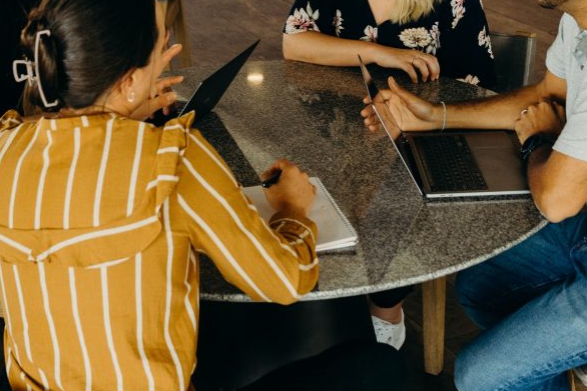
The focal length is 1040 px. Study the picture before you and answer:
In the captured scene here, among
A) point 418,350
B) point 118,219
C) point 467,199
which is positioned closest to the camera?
point 118,219

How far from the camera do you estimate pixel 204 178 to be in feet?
4.73

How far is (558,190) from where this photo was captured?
1737 mm

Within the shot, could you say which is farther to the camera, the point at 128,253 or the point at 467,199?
the point at 467,199

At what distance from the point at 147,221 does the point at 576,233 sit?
104cm

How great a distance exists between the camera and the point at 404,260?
1.68m

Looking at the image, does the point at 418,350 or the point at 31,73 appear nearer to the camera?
the point at 31,73

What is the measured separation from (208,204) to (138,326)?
19 cm

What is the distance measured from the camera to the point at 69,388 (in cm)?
146

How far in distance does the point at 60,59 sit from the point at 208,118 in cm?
78

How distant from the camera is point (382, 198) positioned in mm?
1875

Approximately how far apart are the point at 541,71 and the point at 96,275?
3.37 meters

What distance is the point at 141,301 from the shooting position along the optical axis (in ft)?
4.64

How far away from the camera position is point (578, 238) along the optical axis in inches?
81.4

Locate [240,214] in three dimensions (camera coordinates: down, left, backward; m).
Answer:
(0.03, 0.07, -1.47)

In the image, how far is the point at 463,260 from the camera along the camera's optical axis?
5.49ft

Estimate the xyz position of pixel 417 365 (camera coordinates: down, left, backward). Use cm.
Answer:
(43, -31, -264)

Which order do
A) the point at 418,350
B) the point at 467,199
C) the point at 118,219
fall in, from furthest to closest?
1. the point at 418,350
2. the point at 467,199
3. the point at 118,219

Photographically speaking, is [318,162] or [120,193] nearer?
[120,193]

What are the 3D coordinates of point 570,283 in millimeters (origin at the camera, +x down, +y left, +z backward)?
(160, -504, -1889)

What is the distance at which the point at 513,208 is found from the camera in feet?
6.01

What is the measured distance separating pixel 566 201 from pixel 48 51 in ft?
2.86

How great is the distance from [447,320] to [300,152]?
38.7 inches
